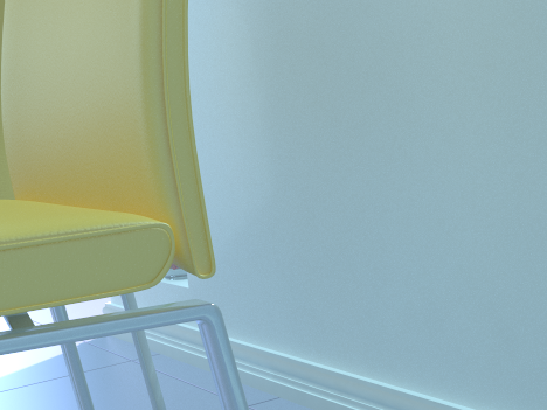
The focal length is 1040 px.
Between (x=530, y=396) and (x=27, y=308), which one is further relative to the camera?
(x=530, y=396)

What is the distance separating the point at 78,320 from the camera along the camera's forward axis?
2.01 ft

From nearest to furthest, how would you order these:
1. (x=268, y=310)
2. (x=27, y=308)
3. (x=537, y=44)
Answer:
(x=27, y=308), (x=537, y=44), (x=268, y=310)

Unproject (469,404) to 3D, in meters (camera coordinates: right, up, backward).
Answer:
(0.22, -0.22, -1.20)

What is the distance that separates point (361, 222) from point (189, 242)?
2.28 feet

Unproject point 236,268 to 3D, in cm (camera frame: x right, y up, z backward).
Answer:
(-6, -10, -159)

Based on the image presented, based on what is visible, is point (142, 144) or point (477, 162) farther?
point (477, 162)

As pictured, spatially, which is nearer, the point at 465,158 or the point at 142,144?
the point at 142,144

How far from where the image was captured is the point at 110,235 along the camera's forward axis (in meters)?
0.61

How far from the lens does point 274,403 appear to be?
1493 mm

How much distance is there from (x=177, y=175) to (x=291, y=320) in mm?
880

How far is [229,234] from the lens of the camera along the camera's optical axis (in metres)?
1.60

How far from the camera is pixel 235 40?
1495 millimetres

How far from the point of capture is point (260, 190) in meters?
1.50

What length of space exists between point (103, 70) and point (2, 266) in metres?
0.20

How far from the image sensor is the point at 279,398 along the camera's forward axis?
1512 millimetres

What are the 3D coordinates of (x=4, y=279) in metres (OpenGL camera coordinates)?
(-0.15, -0.04, -0.57)

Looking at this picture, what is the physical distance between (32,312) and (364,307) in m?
1.22

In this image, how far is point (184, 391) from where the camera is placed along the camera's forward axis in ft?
5.22

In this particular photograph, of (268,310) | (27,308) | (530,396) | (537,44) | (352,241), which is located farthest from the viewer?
(268,310)

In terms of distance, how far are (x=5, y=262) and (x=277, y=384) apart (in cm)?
99

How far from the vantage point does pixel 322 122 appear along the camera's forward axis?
1.35m

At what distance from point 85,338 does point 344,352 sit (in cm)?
82
